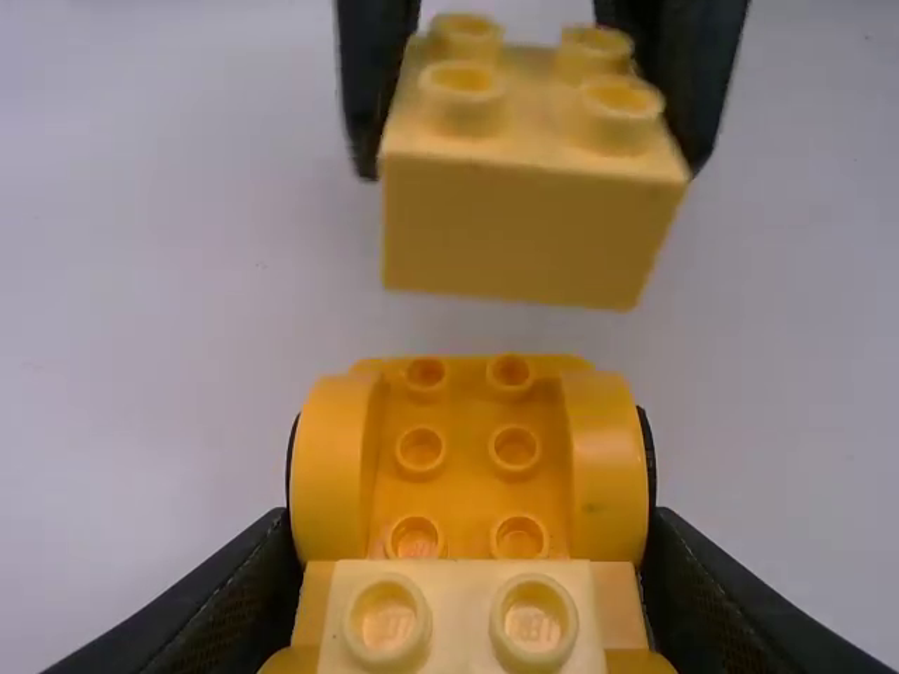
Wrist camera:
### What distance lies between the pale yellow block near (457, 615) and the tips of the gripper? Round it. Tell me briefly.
Measured from the fingertips, the pale yellow block near (457, 615) is 3 centimeters away.

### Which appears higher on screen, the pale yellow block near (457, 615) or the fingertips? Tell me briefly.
In the frame, the fingertips appear higher than the pale yellow block near (457, 615).

